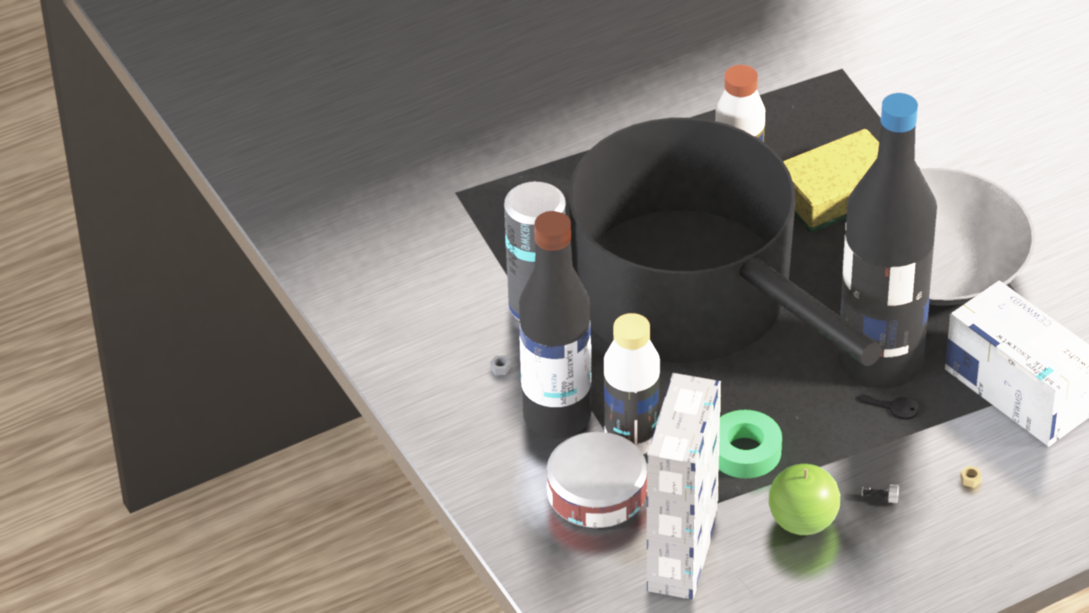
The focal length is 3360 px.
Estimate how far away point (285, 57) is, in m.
3.28
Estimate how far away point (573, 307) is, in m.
2.82
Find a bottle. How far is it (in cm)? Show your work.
Pixel: (890, 253)
Edge pixels: (845, 237), (933, 243)
Size in pixels = sqrt((933 - 845)^2 + (243 - 237)^2) = 88 px
True size: about 7.4 cm
Distance = focal length * true size / size in pixels = 3360 * 7.4 / 88 = 282.5 cm
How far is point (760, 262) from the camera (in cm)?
290.0
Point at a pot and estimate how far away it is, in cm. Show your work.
Pixel: (692, 224)
Edge pixels: (723, 356), (726, 123)
Size in pixels = sqrt((726 - 723)^2 + (356 - 123)^2) = 233 px
True size: about 21.6 cm
Distance = focal length * true size / size in pixels = 3360 * 21.6 / 233 = 311.5 cm
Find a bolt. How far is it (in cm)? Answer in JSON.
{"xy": [884, 492], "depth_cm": 285.5}
